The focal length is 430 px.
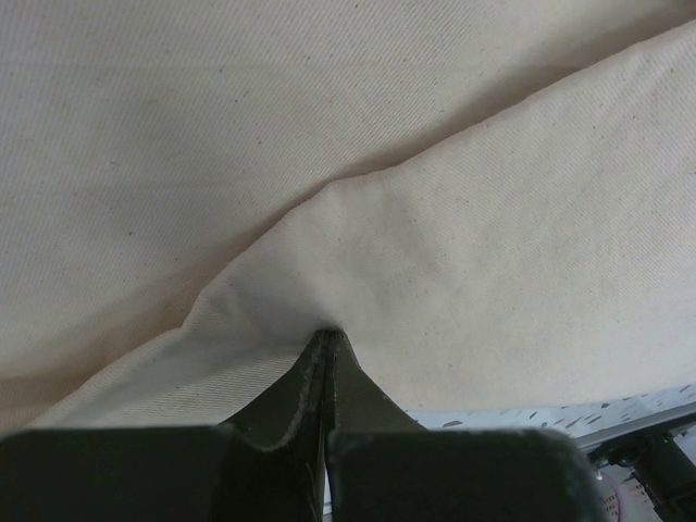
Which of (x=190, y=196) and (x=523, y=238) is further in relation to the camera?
(x=523, y=238)

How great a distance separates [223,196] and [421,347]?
9.3cm

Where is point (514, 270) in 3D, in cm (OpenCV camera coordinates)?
(5.1, 0.2, 13.6)

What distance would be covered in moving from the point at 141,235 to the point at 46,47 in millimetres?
42

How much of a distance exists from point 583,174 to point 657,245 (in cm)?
4.8

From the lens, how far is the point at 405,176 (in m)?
0.106

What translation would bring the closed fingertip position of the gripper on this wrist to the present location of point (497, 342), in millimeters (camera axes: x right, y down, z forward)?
(63, 5, 13)

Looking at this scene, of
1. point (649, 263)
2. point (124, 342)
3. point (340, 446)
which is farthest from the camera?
point (649, 263)

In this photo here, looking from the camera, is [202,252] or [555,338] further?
[555,338]

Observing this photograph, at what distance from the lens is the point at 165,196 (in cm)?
9.4

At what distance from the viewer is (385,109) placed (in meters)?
0.095

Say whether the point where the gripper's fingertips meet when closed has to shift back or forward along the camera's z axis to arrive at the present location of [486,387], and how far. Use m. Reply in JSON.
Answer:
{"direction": "forward", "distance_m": 0.034}

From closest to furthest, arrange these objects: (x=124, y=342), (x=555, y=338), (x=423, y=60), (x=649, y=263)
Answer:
(x=423, y=60) → (x=124, y=342) → (x=649, y=263) → (x=555, y=338)

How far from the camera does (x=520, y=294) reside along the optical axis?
0.475ft

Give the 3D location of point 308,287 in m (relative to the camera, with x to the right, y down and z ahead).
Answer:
(-0.014, 0.007, 0.123)

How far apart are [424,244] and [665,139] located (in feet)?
0.228

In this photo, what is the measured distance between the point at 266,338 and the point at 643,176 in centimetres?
12.2

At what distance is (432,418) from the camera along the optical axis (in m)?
0.224

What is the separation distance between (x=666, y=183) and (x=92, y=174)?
149mm

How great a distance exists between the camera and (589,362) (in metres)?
0.183

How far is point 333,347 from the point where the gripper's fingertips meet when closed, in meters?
0.024

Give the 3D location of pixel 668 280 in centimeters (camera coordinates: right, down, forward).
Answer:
(11.5, 0.6, 15.4)

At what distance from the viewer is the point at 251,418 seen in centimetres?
7.6

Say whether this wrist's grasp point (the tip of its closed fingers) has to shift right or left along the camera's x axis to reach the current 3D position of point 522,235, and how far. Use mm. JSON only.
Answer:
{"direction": "right", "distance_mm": 59}

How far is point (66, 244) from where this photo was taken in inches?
3.66

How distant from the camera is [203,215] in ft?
0.330

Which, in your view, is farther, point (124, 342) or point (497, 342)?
point (497, 342)
